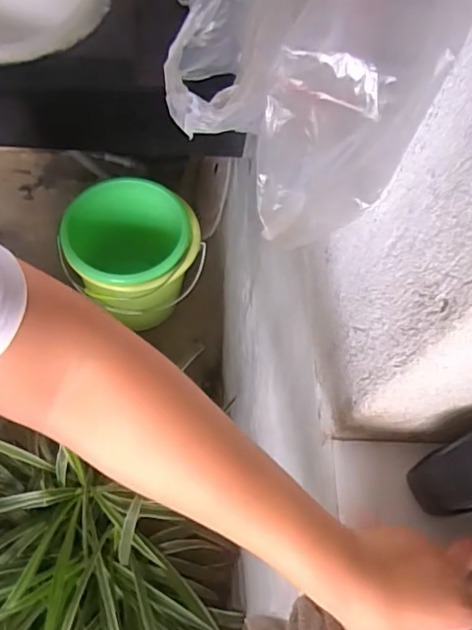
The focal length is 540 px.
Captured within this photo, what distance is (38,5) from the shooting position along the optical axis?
1.106 meters

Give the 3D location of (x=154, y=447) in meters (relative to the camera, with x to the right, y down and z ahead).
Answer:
(-0.048, 0.077, 0.306)

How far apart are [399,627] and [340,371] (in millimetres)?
201

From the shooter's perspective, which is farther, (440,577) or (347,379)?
(347,379)

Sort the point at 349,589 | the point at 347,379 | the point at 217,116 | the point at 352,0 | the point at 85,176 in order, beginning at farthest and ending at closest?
the point at 85,176 → the point at 347,379 → the point at 217,116 → the point at 349,589 → the point at 352,0

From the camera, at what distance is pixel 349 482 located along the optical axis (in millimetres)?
508

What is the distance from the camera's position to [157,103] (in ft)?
3.073

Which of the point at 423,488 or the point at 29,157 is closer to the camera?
the point at 423,488

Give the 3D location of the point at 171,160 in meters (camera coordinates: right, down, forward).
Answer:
(-0.205, -0.476, 1.653)

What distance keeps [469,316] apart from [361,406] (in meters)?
0.155

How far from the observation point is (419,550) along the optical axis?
15.33 inches

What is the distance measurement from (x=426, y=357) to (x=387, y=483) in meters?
0.198

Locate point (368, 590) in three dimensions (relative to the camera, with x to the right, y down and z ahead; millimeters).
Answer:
(82, 176, 355)

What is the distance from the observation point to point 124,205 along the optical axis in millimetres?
1303

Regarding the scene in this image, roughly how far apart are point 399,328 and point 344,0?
0.655ft

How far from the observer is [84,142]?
3.563 feet

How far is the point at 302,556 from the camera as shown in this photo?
1.137ft

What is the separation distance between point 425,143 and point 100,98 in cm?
72.6

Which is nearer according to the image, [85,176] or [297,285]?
[297,285]

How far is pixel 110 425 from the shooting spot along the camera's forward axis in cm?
30.3

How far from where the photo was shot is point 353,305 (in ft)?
1.545

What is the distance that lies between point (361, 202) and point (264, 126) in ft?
0.247

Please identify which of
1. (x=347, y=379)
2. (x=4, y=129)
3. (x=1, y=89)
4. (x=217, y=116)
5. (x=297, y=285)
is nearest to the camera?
(x=217, y=116)
